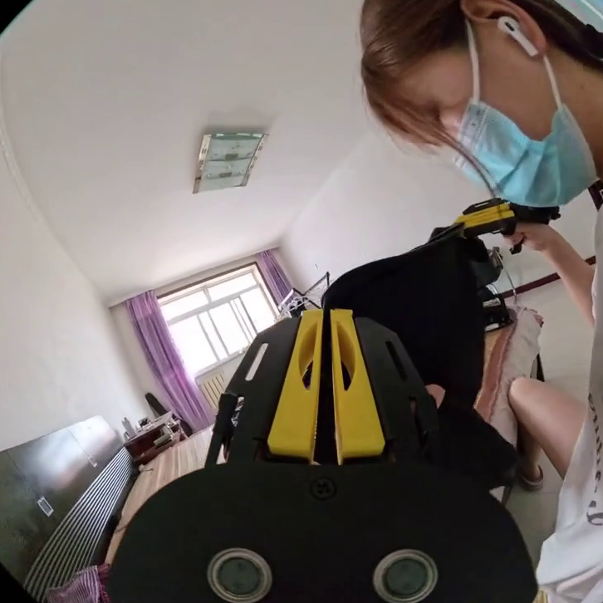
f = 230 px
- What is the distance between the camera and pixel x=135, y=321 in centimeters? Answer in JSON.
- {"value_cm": 475}
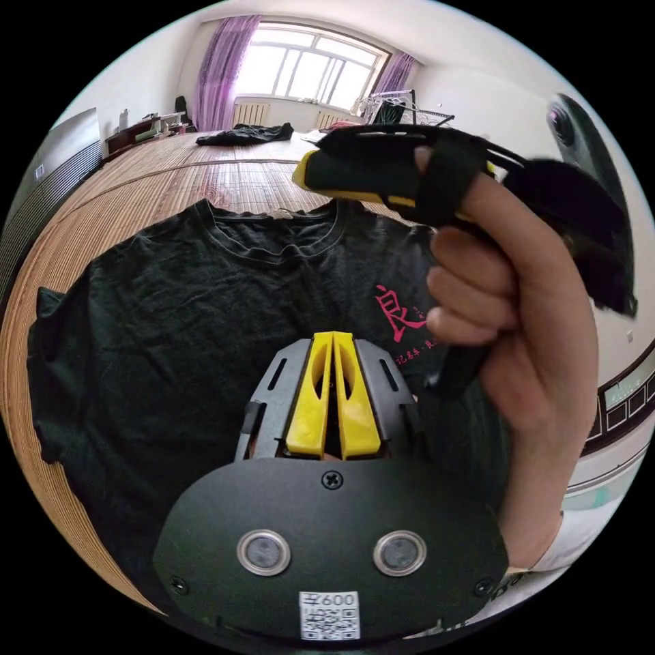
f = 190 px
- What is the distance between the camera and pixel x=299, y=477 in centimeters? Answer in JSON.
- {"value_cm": 5}
